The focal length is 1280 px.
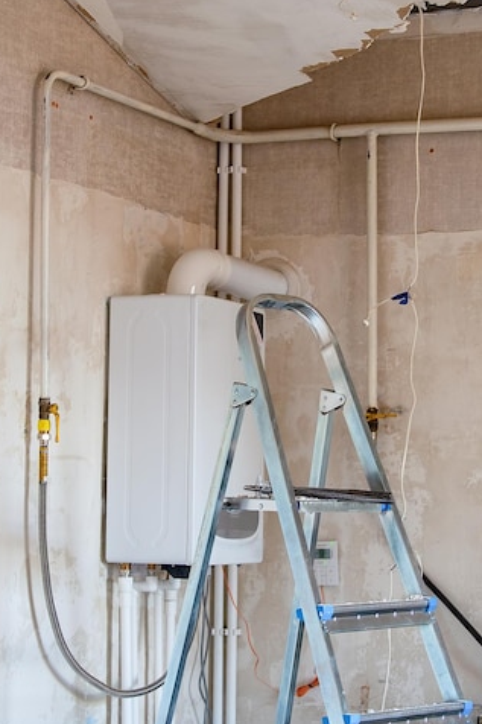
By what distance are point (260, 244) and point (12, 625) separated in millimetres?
1907

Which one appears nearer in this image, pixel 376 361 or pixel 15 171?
pixel 15 171

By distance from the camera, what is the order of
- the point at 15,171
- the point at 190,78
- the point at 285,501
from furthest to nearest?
the point at 190,78 → the point at 15,171 → the point at 285,501

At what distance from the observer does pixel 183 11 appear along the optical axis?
4163mm

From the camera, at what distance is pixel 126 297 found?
4.33m

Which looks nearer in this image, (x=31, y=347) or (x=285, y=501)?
(x=285, y=501)

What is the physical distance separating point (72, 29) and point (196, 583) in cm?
196

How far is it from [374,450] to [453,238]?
1.62m

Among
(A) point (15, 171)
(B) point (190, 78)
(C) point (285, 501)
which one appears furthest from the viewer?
(B) point (190, 78)

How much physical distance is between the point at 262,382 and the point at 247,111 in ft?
7.14

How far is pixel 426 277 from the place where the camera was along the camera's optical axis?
4.80 m

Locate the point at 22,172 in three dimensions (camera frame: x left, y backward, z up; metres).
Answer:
(0.68, -3.94, 0.59)

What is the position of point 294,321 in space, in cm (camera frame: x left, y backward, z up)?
(-21, -499, 16)

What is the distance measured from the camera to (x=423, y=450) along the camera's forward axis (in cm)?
476

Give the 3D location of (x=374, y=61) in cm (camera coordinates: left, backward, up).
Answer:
(-52, -492, 116)

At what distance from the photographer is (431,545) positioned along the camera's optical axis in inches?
186

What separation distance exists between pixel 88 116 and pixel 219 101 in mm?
705

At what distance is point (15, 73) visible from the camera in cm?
392

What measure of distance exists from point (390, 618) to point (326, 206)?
2226 mm

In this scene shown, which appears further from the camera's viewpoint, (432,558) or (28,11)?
(432,558)

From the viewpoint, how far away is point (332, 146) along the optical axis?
196 inches

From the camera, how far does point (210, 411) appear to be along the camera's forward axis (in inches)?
169

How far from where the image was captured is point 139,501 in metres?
4.25
